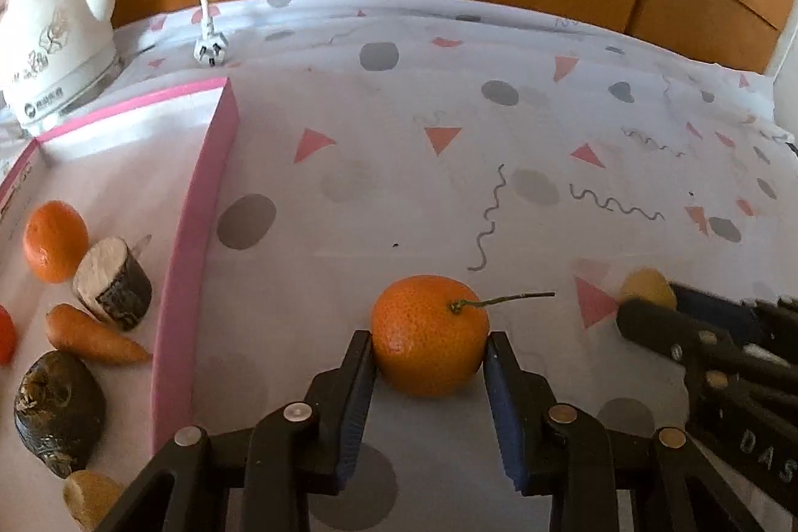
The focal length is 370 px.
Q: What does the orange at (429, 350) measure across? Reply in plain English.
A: Maybe 35 millimeters.
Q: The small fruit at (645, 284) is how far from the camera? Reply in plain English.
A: Around 138 millimeters.
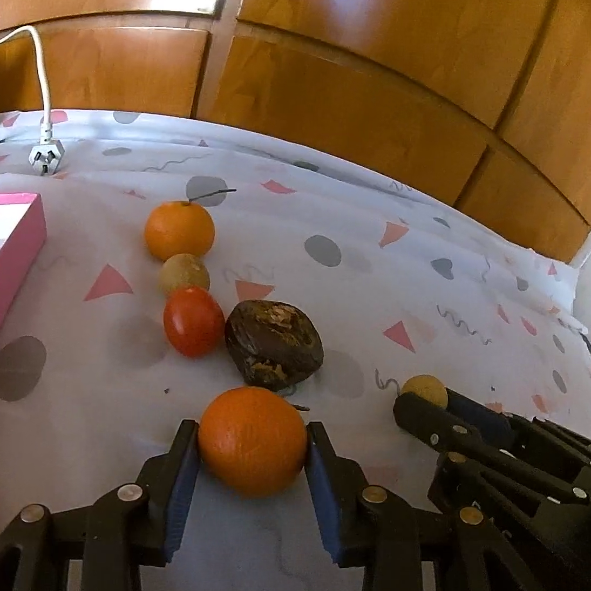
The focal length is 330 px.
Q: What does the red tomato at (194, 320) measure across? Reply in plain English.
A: Maybe 26 millimeters.
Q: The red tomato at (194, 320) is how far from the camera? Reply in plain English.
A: Around 135 millimeters.
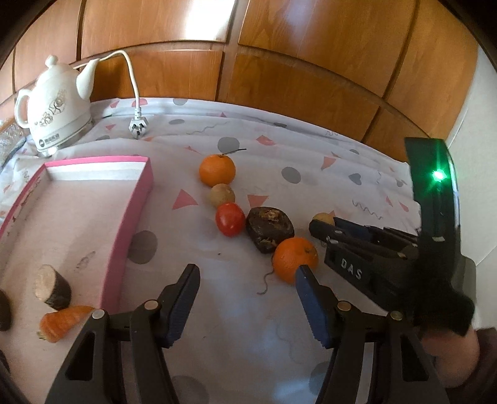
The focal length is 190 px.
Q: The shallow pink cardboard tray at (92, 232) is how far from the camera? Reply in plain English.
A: Around 134 millimeters.
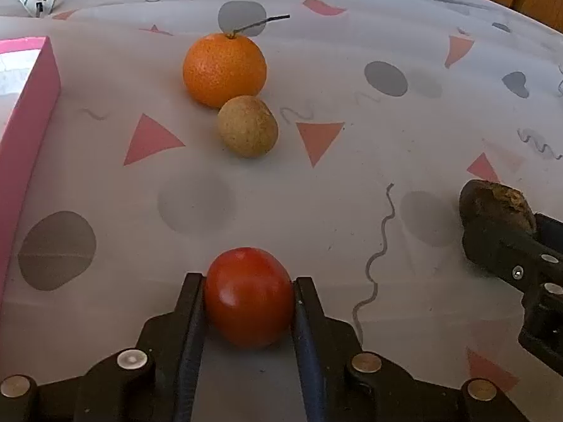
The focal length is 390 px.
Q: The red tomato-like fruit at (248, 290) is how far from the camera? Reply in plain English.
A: Around 103 millimeters.
